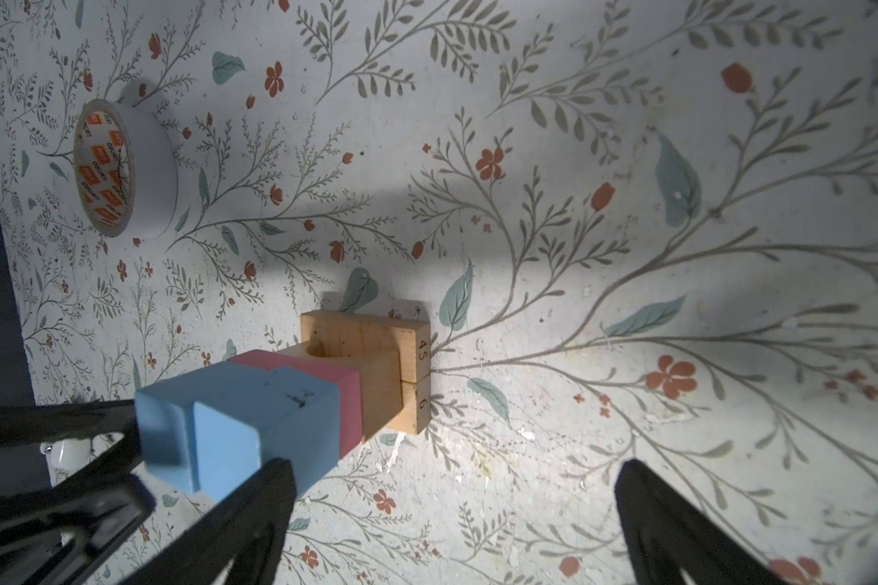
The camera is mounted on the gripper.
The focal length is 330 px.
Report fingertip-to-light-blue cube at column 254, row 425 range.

56 mm

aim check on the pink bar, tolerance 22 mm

no

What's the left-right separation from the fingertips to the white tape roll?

211 mm to the left

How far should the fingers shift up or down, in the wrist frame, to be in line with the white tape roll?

67 mm up

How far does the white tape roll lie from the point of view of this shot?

224 mm

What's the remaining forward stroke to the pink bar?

35 mm

